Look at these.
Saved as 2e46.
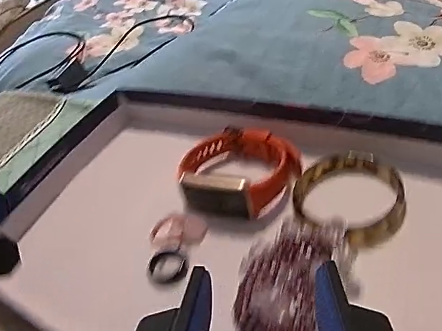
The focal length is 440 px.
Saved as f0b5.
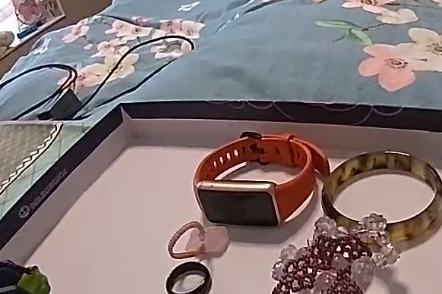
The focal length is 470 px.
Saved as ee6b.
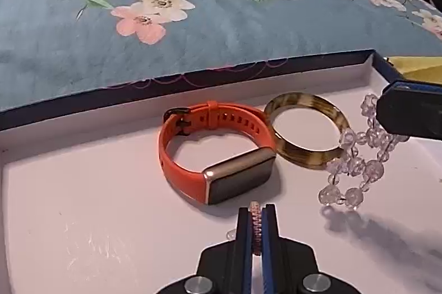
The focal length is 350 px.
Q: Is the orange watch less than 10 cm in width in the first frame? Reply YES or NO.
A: YES
